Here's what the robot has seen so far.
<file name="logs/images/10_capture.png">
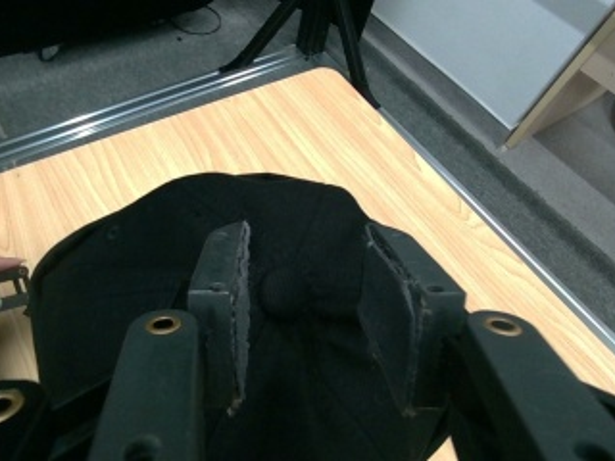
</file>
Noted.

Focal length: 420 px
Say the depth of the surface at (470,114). 1.52 m
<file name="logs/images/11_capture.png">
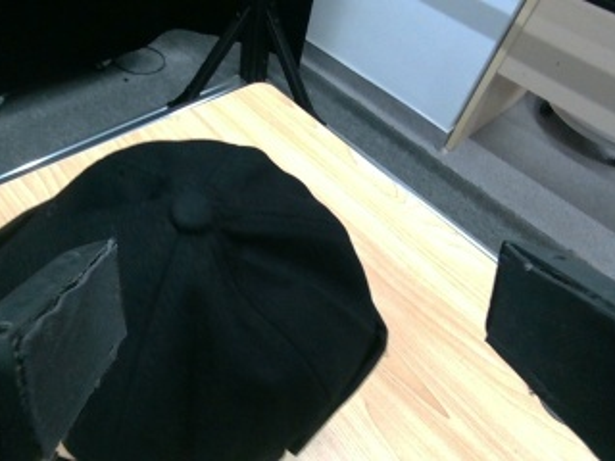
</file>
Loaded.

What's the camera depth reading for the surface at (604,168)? 1.67 m
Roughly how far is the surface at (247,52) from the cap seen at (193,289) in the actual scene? 1.51 m
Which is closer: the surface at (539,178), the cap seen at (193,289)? the cap seen at (193,289)
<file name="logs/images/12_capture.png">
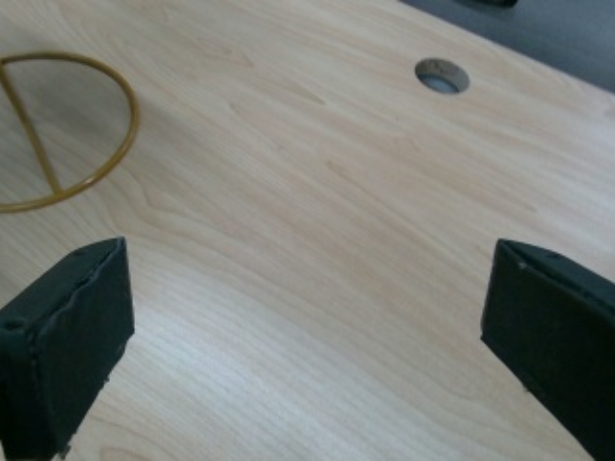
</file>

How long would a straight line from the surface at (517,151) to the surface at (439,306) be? 0.16 m
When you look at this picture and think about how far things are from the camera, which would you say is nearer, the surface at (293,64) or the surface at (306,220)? the surface at (306,220)
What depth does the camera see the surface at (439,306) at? 0.26 m
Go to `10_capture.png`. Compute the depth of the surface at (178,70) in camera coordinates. 1.43 m
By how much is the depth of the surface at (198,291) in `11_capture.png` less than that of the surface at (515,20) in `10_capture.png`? 1.12 m
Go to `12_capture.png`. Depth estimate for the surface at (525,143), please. 0.35 m
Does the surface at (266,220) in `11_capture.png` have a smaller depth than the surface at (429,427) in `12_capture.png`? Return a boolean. true
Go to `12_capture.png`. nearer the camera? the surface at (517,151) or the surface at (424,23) the surface at (517,151)
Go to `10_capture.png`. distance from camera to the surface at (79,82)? 1.32 m
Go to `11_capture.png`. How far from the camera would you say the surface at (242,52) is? 1.50 m
